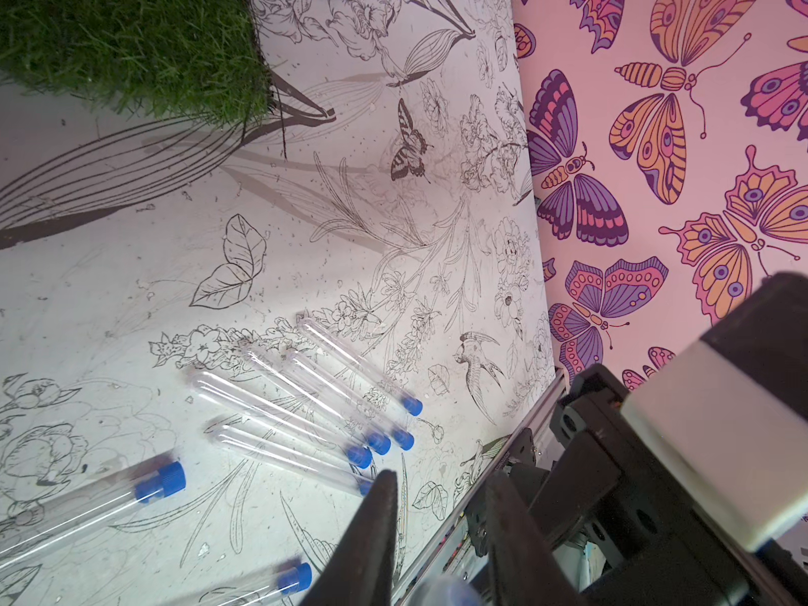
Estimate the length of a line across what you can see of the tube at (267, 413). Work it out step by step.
Physical span ≈ 15.9 cm
Endpoints: (190, 377), (371, 462)
Span in pixels = √((371 - 190)² + (462 - 377)²) = 200 px
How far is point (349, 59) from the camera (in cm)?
32.4
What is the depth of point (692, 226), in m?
0.560
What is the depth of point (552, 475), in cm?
13.3
